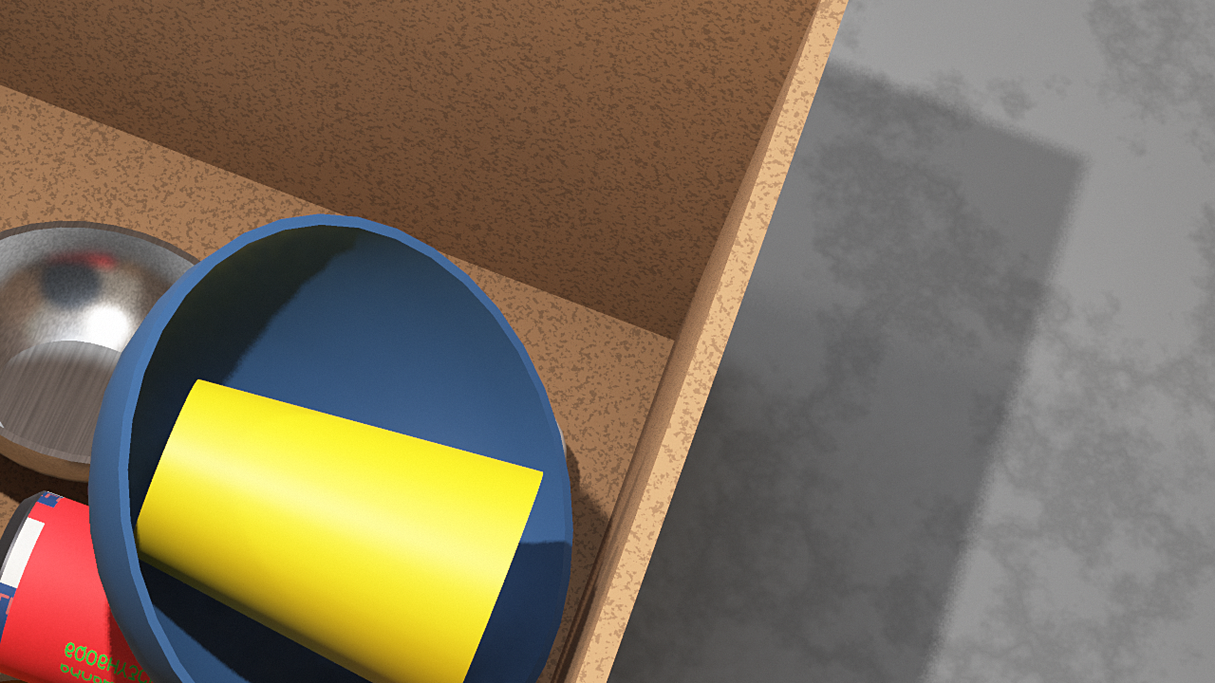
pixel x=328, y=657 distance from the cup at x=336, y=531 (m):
0.04
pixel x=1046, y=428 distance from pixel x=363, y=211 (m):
0.24
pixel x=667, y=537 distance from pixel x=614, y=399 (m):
0.05
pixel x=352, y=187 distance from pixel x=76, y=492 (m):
0.14
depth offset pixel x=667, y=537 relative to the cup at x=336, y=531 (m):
0.24
